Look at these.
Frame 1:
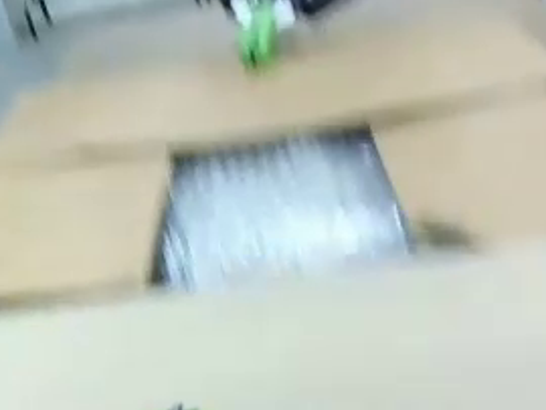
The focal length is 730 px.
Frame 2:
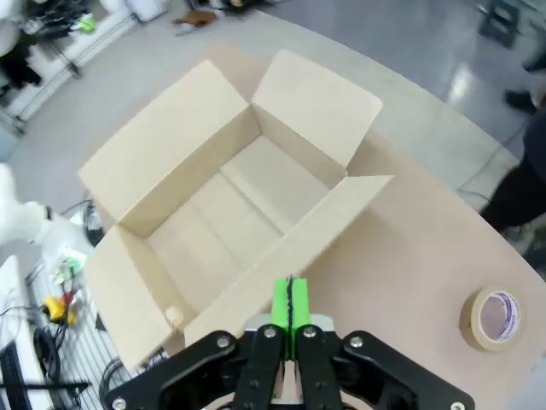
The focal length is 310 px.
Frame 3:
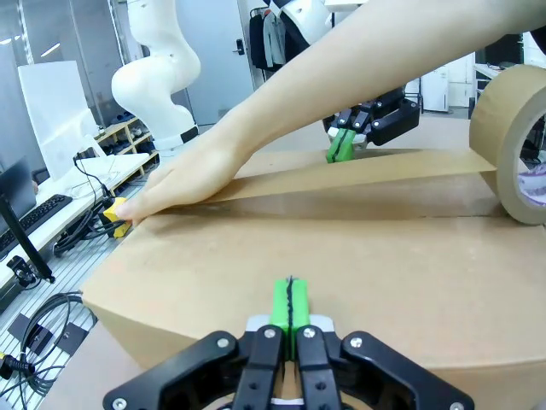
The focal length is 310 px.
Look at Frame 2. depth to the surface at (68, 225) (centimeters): 76.3
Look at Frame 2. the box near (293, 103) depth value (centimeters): 50.5
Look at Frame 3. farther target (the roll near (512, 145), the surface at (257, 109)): surface at (257, 109)
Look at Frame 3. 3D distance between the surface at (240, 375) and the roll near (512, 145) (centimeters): 20.0
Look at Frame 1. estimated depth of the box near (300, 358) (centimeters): 23.3
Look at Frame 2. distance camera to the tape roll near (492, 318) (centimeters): 39.5
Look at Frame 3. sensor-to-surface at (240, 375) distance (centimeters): 10.0
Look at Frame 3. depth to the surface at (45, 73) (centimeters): 70.7
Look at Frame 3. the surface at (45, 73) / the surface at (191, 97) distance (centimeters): 330.0
